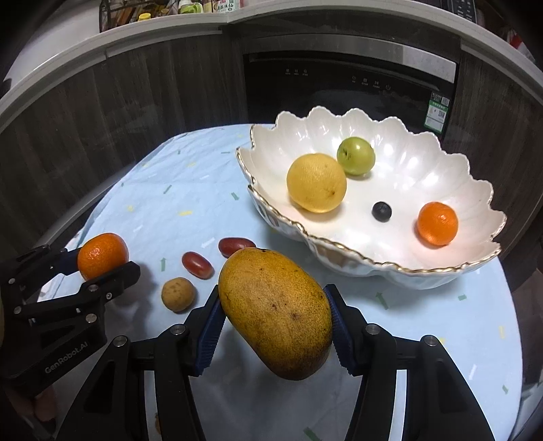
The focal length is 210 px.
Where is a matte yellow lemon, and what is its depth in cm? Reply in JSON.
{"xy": [315, 178], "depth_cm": 16.7}
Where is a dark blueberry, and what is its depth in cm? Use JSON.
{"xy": [381, 210], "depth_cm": 18.6}
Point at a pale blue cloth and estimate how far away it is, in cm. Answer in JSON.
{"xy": [185, 198], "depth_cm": 23.6}
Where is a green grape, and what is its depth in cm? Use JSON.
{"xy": [355, 155], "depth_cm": 21.6}
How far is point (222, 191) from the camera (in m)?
0.241
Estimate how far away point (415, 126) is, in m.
0.337
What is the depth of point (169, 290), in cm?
13.4
